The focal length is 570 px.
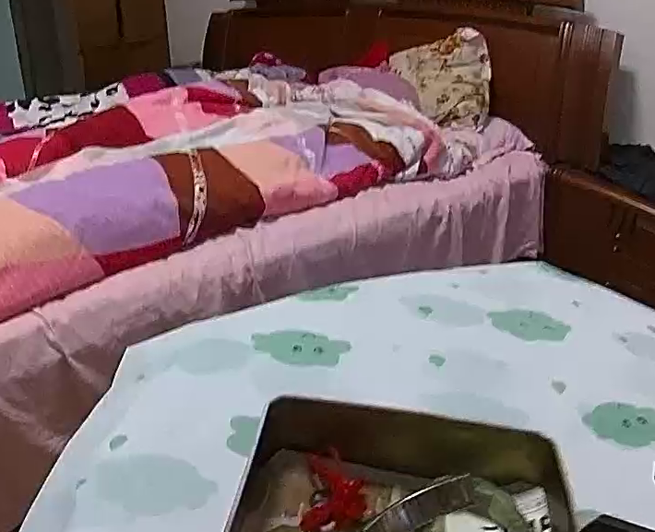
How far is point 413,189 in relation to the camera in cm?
133.2

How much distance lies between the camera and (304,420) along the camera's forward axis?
10.96 inches

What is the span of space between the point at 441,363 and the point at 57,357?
56.2cm

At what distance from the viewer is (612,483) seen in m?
0.29

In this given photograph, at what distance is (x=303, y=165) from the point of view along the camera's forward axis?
1199 millimetres

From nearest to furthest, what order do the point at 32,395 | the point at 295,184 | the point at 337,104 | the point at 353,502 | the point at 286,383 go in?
the point at 353,502 → the point at 286,383 → the point at 32,395 → the point at 295,184 → the point at 337,104

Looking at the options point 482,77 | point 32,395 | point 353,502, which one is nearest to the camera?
point 353,502

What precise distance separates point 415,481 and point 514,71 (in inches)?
70.56

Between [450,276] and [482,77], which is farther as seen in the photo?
[482,77]

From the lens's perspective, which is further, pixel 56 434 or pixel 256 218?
pixel 256 218

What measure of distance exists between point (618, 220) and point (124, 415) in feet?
5.19

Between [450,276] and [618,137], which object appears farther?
[618,137]

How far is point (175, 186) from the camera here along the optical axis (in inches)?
37.43

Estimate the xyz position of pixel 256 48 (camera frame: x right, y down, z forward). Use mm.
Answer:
(-278, -1062, 2598)

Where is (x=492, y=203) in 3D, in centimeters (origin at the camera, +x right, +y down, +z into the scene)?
(43.8, -18.2, 146.8)

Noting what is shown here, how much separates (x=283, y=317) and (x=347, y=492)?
189mm

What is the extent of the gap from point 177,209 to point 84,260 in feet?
0.63

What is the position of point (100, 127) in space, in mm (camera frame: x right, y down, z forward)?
(-463, -318, 1137)

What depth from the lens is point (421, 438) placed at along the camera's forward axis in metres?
0.27

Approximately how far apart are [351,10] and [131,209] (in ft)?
5.74

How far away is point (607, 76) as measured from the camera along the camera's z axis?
1607mm

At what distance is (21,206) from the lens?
0.80m

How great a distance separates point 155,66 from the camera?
3.44 m
